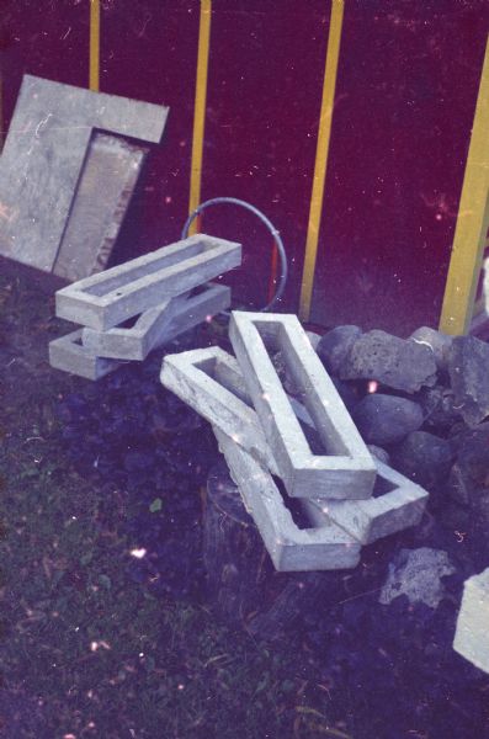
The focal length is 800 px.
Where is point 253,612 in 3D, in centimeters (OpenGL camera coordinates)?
(4, -103, -338)

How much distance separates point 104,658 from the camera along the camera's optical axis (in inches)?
128

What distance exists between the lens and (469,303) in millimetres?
4910

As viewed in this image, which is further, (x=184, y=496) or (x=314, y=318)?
(x=314, y=318)

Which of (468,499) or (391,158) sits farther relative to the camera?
(391,158)

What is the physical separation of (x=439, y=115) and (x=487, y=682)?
3116 mm

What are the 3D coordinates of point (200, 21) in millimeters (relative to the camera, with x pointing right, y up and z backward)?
(-300, 2354, -5383)

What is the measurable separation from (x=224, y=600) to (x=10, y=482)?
1.37m

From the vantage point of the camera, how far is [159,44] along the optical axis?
5.65m

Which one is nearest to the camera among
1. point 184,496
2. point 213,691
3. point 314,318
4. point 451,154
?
point 213,691

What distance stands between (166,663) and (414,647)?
100cm

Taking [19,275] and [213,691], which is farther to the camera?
[19,275]

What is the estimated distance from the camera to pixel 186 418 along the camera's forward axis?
4023 mm

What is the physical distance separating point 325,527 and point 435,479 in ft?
2.23

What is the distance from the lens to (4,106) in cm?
668

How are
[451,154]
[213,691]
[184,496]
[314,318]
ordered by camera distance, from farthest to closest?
[314,318]
[451,154]
[184,496]
[213,691]

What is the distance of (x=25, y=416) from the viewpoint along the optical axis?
4.55 m

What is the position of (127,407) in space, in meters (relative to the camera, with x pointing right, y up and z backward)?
(-0.62, -0.20, -4.18)

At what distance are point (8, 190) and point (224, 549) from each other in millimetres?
3995

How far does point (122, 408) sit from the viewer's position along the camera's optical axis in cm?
420

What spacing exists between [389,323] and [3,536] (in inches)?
109

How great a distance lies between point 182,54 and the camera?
5.56m

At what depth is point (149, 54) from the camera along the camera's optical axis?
5730 mm
